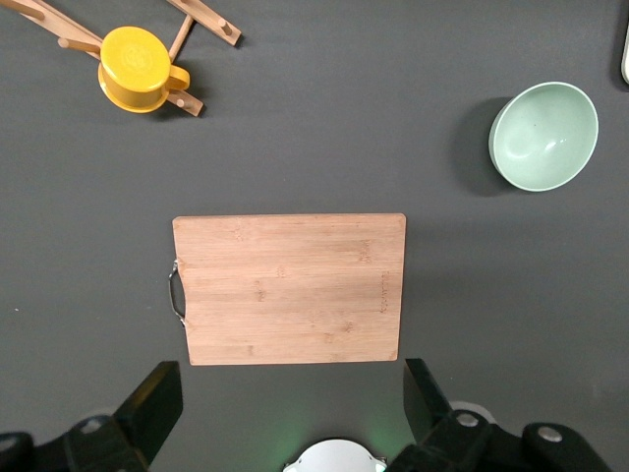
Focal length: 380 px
Q1. Which is the closer of the two, pixel x=554, y=16 or pixel x=223, y=372?
A1. Pixel x=554, y=16

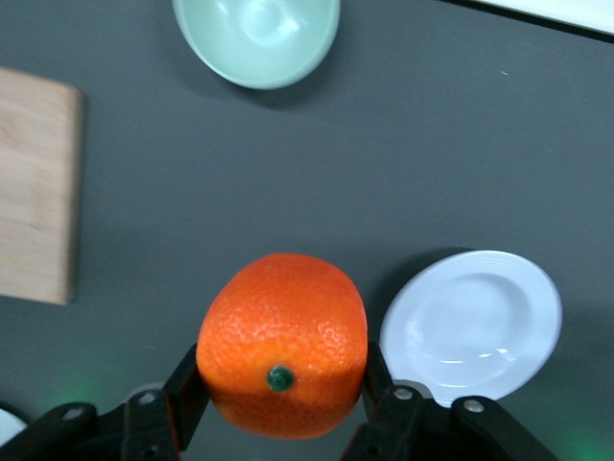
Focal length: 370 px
Q2. Which is the closer of the two, pixel x=533, y=142 or pixel x=564, y=339?
A2. Pixel x=533, y=142

